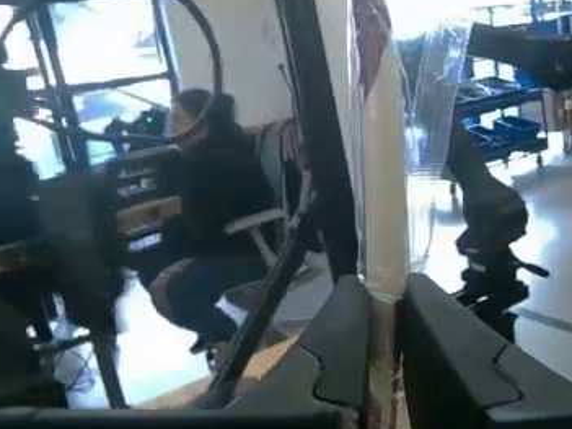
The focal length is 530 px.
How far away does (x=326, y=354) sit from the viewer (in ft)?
0.231

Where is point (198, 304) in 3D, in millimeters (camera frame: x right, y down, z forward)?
(-315, 327, 1988)

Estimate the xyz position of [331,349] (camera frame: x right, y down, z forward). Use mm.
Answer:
(6, 18, 72)

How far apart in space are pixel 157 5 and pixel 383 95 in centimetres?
458.5

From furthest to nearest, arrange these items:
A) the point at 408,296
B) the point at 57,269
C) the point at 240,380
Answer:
the point at 240,380 > the point at 57,269 > the point at 408,296

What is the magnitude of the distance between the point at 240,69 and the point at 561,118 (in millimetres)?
3158

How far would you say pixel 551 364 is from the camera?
6.298ft

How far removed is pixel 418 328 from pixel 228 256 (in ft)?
6.375

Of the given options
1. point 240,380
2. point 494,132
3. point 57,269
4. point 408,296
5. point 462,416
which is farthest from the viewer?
point 494,132

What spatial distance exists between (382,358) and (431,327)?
1.6 centimetres

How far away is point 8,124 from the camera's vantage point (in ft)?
0.760

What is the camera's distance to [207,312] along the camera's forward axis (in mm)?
1991

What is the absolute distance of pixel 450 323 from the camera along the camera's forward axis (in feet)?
0.261

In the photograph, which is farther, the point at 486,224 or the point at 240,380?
the point at 486,224

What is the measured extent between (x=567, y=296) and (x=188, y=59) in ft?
10.781

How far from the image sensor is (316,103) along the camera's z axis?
0.573 m

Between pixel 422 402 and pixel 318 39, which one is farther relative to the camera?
pixel 318 39

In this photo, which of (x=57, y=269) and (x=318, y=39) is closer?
(x=57, y=269)

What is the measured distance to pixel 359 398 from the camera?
61 millimetres

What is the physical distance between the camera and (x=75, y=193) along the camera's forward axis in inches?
9.31

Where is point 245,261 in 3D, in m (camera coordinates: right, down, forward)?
(-0.146, 0.175, 2.012)

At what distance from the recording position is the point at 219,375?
568 millimetres

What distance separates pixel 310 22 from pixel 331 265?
0.883ft
